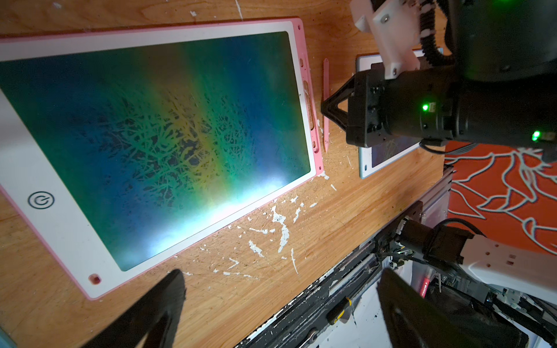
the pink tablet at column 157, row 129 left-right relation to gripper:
left
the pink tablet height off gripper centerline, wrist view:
up by 3.9 cm
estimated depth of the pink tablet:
17.6 cm
